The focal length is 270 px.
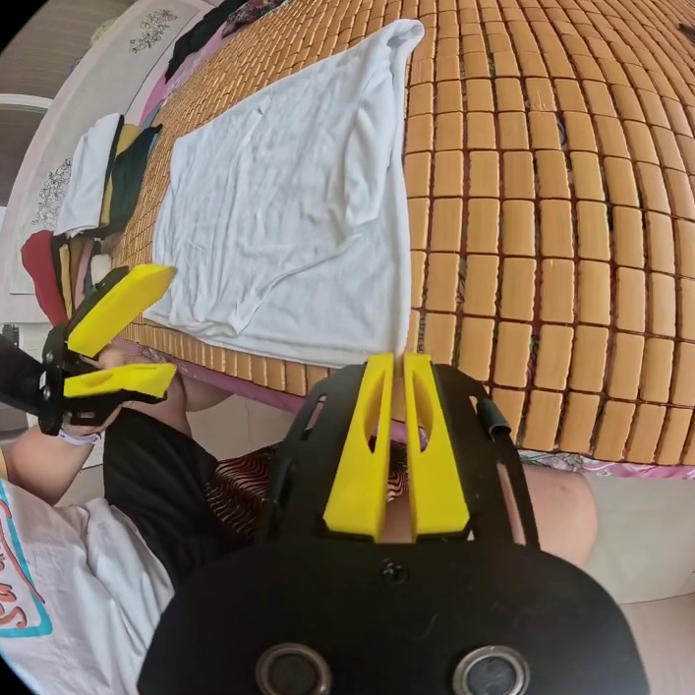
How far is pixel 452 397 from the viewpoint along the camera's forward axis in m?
0.087

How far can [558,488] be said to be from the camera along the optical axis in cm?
13.9

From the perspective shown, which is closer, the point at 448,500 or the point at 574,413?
the point at 448,500

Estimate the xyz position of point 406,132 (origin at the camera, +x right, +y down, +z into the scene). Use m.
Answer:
(0.040, -0.171, 0.177)

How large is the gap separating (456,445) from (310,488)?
0.042 meters

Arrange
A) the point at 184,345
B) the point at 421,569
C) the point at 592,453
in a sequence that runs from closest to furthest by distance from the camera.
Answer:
the point at 421,569 → the point at 592,453 → the point at 184,345

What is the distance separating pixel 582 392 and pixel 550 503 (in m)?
0.080

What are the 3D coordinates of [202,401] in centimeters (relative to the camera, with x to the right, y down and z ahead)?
(-35.1, 12.5, 61.4)

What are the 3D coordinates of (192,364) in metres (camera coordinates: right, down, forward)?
(-0.219, 0.022, 0.360)

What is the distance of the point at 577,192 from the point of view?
11.7 cm

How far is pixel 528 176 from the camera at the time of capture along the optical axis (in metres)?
0.134

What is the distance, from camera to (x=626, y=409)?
0.346ft

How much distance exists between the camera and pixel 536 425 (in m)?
0.139

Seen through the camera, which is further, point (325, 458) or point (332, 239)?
point (332, 239)

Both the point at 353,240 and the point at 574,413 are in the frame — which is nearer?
the point at 574,413

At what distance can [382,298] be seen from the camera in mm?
185

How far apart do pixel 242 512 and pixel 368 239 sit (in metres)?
0.411

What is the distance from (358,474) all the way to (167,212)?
52.9 centimetres

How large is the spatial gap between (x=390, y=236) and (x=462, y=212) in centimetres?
5.1

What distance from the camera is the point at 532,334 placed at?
140mm

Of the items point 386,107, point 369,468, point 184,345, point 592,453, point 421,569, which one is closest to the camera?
point 421,569

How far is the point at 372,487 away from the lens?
2.55 inches

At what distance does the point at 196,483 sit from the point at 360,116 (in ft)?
1.767
